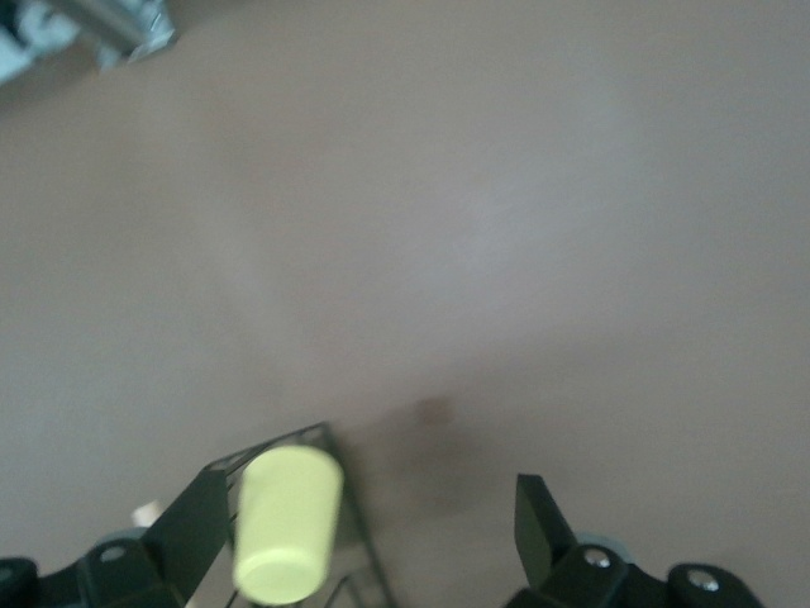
(1) How far forward until the jaws are level with the yellow cup at [294, 481] in mm?
Solution: 167 mm
(2) Tell me whether the yellow cup at [294, 481] sits left of the fingers. Return a boolean.
Solution: true
